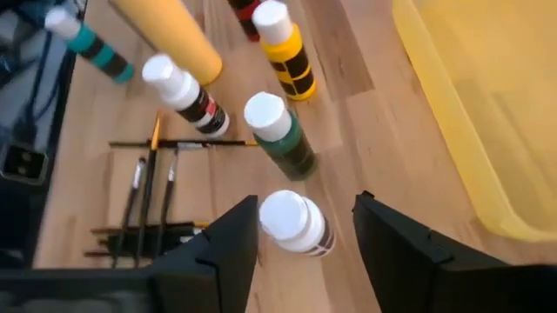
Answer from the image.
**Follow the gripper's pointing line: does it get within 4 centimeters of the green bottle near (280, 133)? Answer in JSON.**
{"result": true}

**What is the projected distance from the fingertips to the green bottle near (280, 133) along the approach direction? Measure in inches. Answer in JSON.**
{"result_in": 3.2}

